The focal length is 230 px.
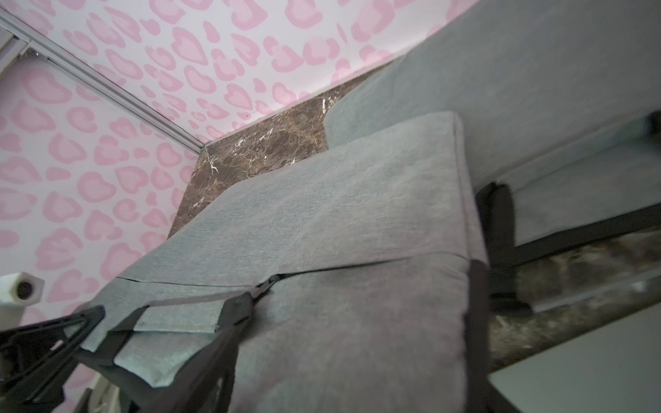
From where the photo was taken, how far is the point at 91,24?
1.553ft

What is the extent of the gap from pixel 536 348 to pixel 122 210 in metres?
0.85

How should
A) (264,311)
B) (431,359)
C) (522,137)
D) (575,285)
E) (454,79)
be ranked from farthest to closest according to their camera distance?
(454,79) → (522,137) → (575,285) → (264,311) → (431,359)

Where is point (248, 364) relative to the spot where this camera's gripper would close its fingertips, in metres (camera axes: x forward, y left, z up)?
(0.019, 0.040, -0.022)

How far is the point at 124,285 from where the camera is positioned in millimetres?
272

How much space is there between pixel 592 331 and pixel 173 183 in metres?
0.89

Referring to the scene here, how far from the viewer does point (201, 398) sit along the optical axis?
0.07 m

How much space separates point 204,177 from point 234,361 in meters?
0.65

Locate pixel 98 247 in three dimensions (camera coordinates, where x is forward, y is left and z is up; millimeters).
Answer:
(579, 574, -94)

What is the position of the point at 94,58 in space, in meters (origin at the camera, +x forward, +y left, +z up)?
(0.544, 0.549, 0.327)

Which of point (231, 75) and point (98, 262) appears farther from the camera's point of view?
point (98, 262)

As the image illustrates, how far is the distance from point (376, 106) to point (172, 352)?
13.40 inches

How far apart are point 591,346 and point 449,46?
1.100ft

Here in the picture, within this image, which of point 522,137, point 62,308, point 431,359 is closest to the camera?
point 431,359

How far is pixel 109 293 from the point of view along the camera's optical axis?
27.2 cm

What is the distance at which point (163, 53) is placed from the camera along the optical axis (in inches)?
19.93

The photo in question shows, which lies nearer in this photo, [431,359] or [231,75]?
[431,359]

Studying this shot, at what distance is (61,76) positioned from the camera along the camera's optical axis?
54.7 centimetres

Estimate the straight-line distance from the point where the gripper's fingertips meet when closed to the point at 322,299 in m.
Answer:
0.03

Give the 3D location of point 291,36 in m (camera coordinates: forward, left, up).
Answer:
(0.433, 0.068, 0.299)

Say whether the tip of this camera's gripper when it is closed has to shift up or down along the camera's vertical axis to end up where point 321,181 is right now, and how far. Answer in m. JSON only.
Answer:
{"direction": "up", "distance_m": 0.076}

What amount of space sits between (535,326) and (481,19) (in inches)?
13.65

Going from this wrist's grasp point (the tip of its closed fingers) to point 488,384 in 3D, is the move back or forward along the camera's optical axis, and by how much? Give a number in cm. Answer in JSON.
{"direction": "back", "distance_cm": 2.9}

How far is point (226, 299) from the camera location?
0.16 metres

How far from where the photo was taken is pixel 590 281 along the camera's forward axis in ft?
0.60

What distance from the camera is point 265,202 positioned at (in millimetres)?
273
